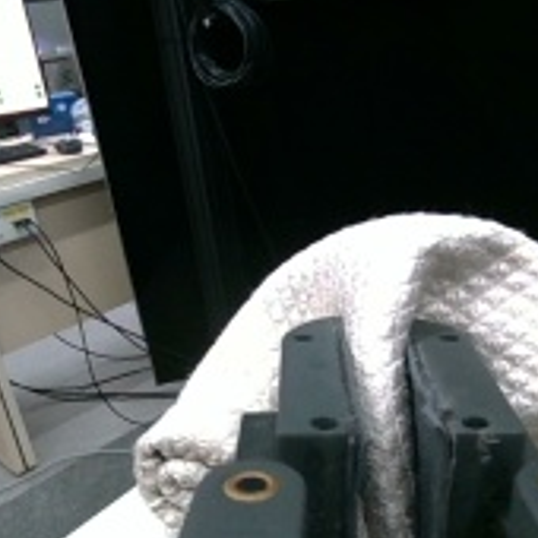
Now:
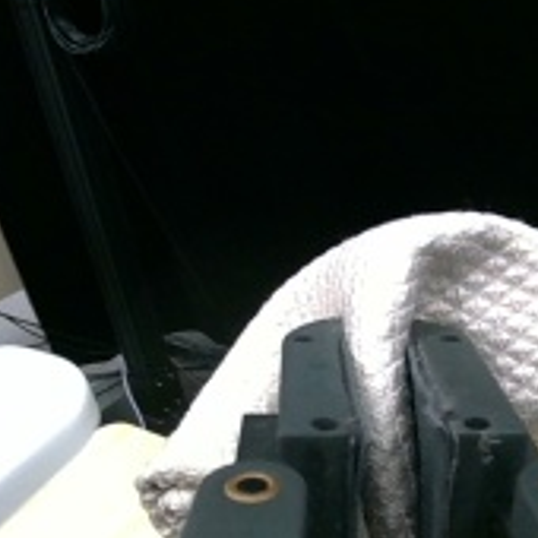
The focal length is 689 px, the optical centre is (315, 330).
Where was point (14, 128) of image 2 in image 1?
[146, 151]
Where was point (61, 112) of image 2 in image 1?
[192, 139]
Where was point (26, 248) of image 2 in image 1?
[143, 263]
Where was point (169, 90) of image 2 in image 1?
[295, 125]
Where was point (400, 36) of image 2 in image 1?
[532, 88]
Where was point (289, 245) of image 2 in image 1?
hidden
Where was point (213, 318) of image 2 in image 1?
hidden
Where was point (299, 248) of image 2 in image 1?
hidden
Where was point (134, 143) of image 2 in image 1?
[255, 173]
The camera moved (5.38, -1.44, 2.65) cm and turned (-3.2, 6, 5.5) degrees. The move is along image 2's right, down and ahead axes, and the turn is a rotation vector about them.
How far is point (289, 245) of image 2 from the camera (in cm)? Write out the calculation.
In image 1: hidden, so can't triangulate
Depth ≈ 130.7 cm
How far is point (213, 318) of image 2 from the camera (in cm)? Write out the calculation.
In image 1: hidden, so can't triangulate
Depth ≈ 154.2 cm
